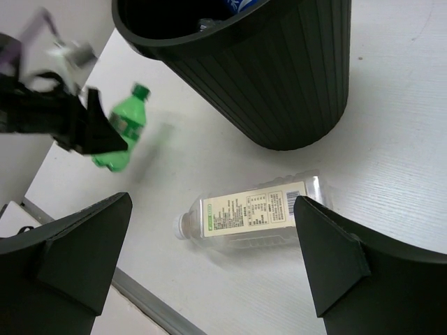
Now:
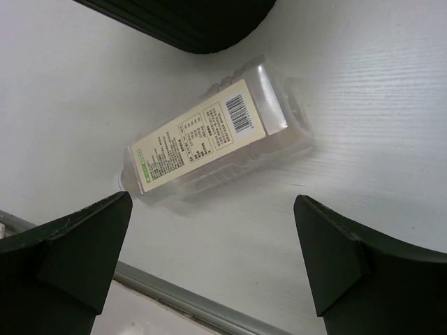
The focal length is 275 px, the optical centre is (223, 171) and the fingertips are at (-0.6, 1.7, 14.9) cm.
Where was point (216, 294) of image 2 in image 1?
out of view
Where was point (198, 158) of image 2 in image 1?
[255, 224]
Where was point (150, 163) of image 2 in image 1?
[216, 217]
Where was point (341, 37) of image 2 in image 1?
[371, 170]
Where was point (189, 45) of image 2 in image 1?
[260, 138]
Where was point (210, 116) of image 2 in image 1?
[273, 198]
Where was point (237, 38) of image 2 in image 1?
[296, 146]
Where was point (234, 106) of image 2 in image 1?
[292, 197]
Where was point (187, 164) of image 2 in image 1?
[246, 226]
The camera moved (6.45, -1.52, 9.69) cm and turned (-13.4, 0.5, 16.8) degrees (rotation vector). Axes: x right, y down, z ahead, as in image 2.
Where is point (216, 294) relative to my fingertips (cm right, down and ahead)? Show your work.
Same point in image 1: out of view, so can't triangulate
Depth ≈ 33.0 cm
Right of the camera = (x − centre x) × depth ÷ focal length = (216 − 223) × 33.0 ÷ 275 = -0.8 cm
Down from the camera = (y − centre y) × depth ÷ focal length = (294 − 171) × 33.0 ÷ 275 = 14.8 cm
From the fingertips = (right, down, depth) − fingertips = (-0.8, 14.8, 33.0) − (-0.6, 1.7, 14.9) = (-0.2, 13.1, 18.1) cm
Would the fingertips close on that exact spot? no
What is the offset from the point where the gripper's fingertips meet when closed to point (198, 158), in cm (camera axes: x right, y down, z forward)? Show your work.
Same point in image 1: (255, 224)
Lens distortion: small
With the camera's turn undone = (255, 224) rotated by (13.4, -0.5, -16.8) degrees = (257, 149)
Parallax in x = 257 − 198 = 59 px
Pixels from centre = 257 − 223 = 34 px
Depth = (focal length × move right − pixels from centre × move ahead) ÷ parallax = (275 × 6.45 − 34 × 9.69) ÷ 59 = (1773.75 − 329.46) ÷ 59 = 1444.29 ÷ 59 = 24.5 cm
Right of the camera = (x − centre x) × depth ÷ focal length = (198 − 223) × 24.5 ÷ 275 = -2.2 cm
Down from the camera = (y − centre y) × depth ÷ focal length = (158 − 171) × 24.5 ÷ 275 = -1.2 cm
From the fingertips = (right, down, depth) − fingertips = (-2.2, -1.2, 24.5) − (-0.6, 1.7, 14.9) = (-1.6, -2.9, 9.6) cm
Would the fingertips close on that exact spot? no
